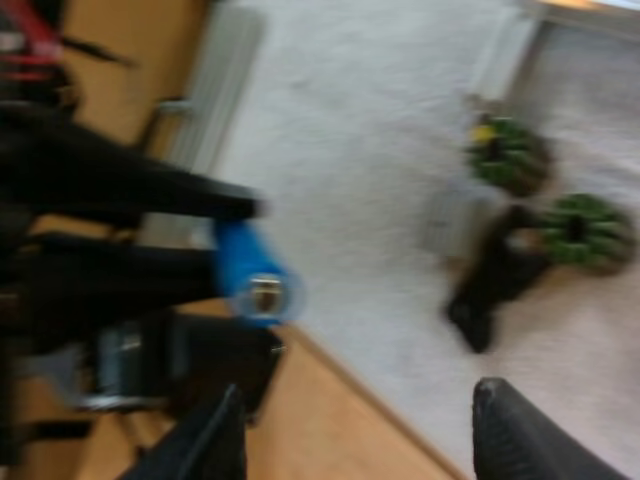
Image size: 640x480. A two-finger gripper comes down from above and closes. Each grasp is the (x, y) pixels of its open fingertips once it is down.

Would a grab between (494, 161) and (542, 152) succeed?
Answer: No

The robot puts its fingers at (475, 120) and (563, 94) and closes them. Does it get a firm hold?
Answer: No

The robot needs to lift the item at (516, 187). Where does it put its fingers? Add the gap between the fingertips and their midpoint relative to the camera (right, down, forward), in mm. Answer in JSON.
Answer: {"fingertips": [[494, 205], [544, 116]], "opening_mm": 63, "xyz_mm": [122, -56, 391]}

